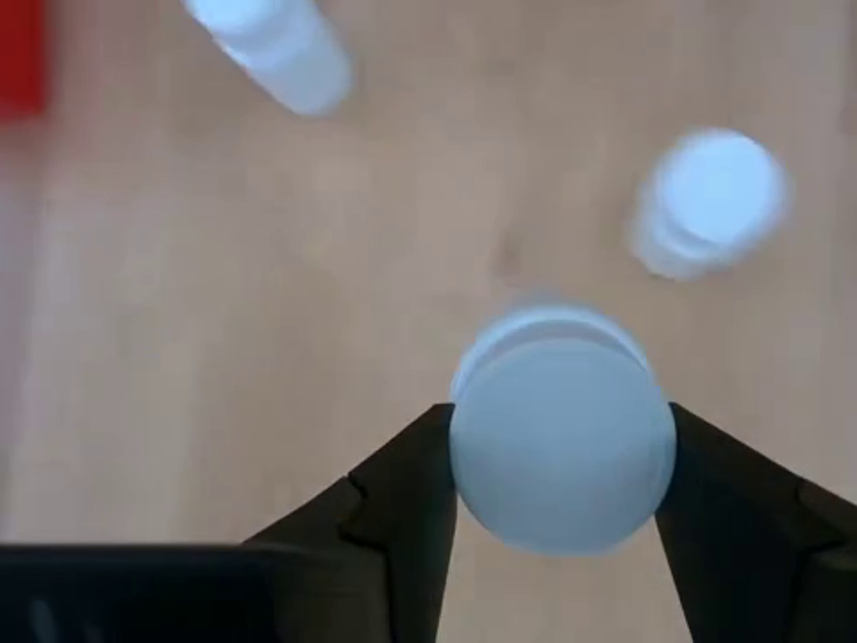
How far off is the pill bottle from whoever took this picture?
around 0.090 metres
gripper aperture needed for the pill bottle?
around 0.034 metres
